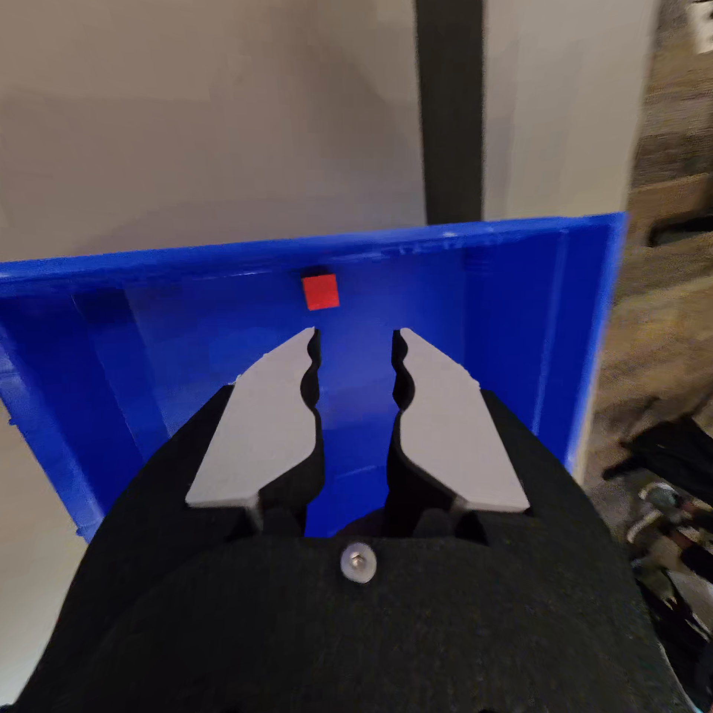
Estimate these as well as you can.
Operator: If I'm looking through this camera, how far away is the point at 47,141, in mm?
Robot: 151 millimeters.
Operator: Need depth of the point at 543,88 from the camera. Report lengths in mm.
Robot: 209 millimeters.
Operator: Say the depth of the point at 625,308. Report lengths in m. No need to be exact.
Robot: 1.32 meters.
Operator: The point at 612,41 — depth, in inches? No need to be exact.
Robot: 8 inches.
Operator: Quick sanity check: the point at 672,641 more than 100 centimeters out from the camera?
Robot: Yes.
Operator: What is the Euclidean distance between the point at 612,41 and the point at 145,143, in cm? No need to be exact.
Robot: 32 centimeters.
